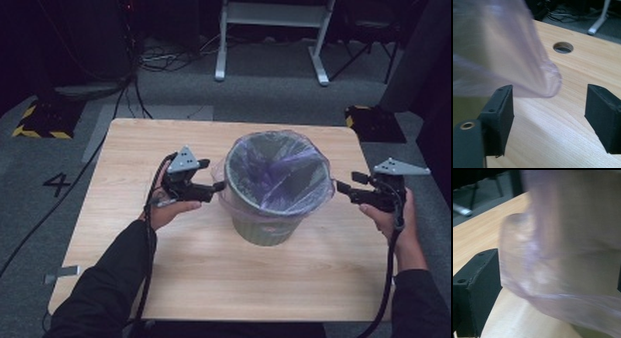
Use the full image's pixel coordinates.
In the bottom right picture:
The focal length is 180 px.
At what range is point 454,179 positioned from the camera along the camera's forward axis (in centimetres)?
212.5

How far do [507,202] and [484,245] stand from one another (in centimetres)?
19.0

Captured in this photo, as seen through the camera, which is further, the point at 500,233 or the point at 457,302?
the point at 500,233

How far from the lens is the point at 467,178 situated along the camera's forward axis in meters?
2.256

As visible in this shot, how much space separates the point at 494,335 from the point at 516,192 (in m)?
1.393

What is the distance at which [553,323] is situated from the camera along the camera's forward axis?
22.5 cm

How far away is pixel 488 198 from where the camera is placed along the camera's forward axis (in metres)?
2.087

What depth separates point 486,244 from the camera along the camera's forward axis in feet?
1.161

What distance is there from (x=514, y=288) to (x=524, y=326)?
59 mm

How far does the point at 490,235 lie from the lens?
37.6 centimetres

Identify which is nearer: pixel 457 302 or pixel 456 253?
pixel 457 302

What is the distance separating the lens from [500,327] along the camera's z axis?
22.2 cm

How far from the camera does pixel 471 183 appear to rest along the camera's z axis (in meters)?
2.310

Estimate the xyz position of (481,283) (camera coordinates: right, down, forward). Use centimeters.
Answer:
(-2.4, 1.3, 7.9)

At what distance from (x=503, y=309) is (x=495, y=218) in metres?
0.249

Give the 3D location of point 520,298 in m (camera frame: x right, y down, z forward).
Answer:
(-0.023, 0.061, 0.254)
